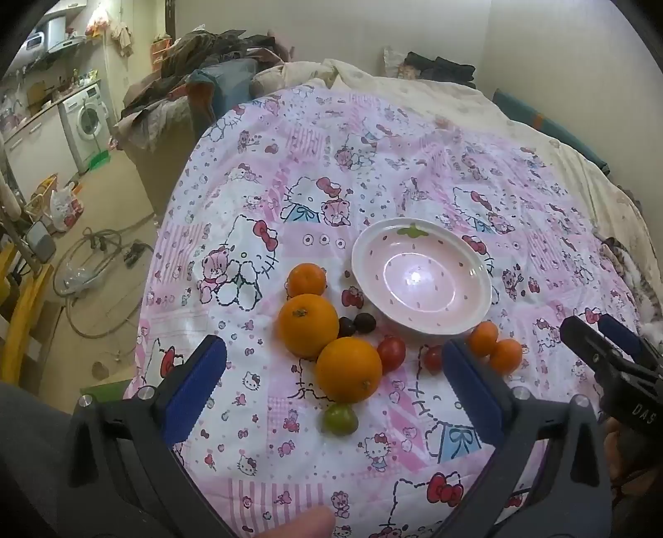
### Given the spot at pixel (499,195) and the spot at pixel (482,374), return the one farther from the camera.
the spot at pixel (499,195)

### Of the spot at pixel (520,197) and the green tomato at (339,419), which has the smaller depth?
the green tomato at (339,419)

### Guess how far the empty strawberry-print plate at (480,298) is from the lens. In inches, please.
approximately 12 inches

### Next, the distance between the green tomato at (339,419) and the spot at pixel (484,262). In inches, please.
approximately 12 inches

